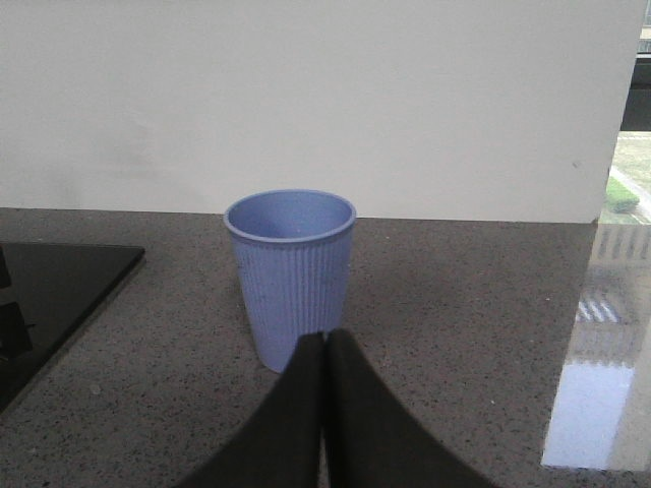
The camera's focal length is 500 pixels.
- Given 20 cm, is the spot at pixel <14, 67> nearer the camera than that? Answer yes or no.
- No
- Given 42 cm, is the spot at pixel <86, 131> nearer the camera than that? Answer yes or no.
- No
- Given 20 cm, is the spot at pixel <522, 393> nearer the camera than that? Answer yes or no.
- No
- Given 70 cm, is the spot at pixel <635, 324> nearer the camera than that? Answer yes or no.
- Yes
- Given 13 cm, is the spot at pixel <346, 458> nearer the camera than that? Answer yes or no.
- Yes
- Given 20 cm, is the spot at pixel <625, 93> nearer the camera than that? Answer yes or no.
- No
